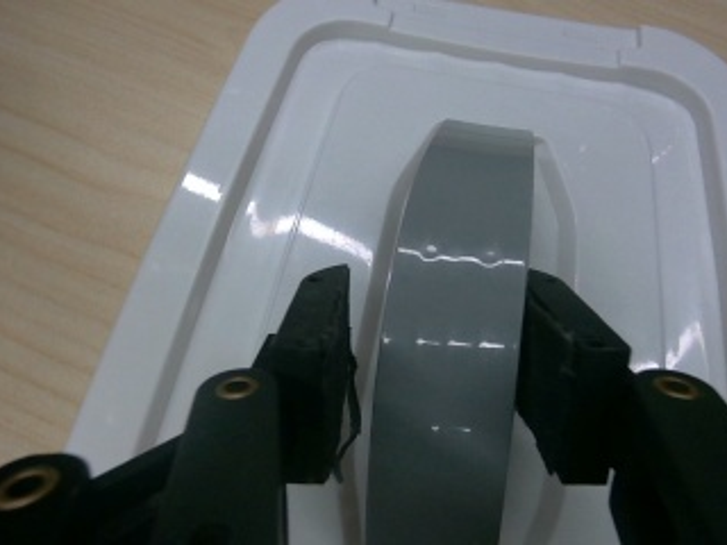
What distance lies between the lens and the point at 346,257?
144mm

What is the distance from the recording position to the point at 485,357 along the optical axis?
79 millimetres

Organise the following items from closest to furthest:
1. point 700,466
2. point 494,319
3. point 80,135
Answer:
point 700,466 → point 494,319 → point 80,135

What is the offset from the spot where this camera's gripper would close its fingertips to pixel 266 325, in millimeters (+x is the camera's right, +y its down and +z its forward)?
(-40, 8, 23)

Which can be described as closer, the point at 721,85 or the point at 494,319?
the point at 494,319

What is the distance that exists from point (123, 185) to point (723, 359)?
0.18m

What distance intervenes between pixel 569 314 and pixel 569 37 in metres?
0.15

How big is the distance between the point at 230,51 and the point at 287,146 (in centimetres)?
4.9

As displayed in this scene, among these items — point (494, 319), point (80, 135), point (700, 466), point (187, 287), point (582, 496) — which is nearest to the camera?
point (700, 466)

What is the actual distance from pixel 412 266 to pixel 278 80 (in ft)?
0.38

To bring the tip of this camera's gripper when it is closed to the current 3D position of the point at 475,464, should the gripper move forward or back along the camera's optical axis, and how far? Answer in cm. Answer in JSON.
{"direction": "back", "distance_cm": 3.4}

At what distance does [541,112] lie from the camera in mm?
167

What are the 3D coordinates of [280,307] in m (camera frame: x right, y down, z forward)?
(-0.023, 0.010, 0.138)

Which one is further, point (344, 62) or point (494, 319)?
point (344, 62)

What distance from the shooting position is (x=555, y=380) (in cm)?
7.4

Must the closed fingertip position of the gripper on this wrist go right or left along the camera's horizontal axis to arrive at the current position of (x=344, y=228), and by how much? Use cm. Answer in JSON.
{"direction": "left", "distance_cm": 1.9}

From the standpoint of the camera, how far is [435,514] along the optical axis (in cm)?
7.9

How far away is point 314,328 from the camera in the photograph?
7.7 cm

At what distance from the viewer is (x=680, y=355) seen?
0.13 meters

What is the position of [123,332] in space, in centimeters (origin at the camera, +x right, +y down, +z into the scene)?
(-6.4, 1.6, 13.5)

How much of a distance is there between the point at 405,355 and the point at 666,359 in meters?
0.09

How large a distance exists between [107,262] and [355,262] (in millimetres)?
71

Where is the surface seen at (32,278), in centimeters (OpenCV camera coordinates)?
(-9.3, 0.2, 14.3)

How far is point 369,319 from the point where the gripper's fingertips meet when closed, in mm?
16

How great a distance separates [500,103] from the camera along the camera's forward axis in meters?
0.17

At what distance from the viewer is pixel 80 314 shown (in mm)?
138

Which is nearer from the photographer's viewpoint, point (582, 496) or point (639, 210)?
point (582, 496)
